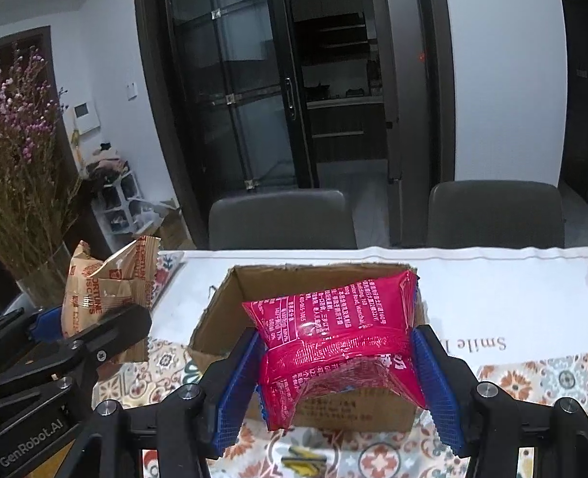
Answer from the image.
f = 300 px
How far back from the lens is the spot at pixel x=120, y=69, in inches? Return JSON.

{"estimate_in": 54.5}

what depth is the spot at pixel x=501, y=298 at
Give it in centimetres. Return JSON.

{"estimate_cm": 42.2}

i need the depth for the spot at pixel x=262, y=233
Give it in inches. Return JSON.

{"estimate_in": 28.6}

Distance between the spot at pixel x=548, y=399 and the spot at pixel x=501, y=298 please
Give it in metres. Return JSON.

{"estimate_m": 0.212}

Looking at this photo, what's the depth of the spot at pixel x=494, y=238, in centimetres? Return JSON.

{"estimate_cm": 56.9}

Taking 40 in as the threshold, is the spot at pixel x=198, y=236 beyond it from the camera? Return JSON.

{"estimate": true}

